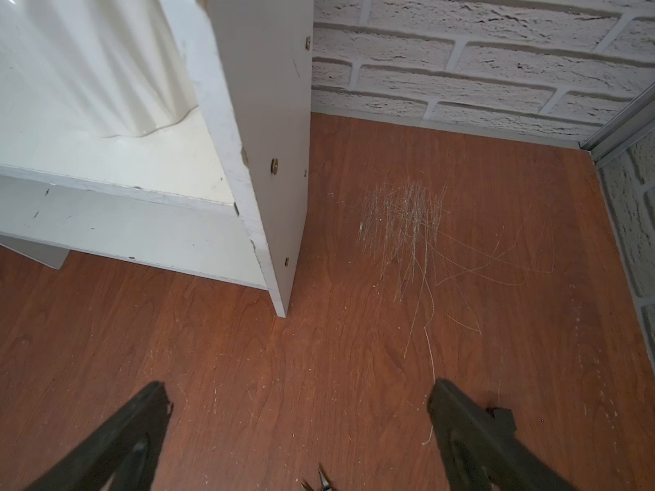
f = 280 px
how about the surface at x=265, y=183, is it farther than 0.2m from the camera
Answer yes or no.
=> No
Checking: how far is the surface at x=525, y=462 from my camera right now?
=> The distance between the lens and the surface at x=525, y=462 is 7.1cm.
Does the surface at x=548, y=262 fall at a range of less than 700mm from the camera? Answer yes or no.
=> Yes
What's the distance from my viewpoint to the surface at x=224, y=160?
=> Relative to the camera, the surface at x=224, y=160 sits at a depth of 9.7cm.
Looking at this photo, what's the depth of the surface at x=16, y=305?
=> The surface at x=16, y=305 is at a depth of 31.9cm.
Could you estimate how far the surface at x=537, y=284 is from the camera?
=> From the lens, the surface at x=537, y=284 is about 38.9cm away.
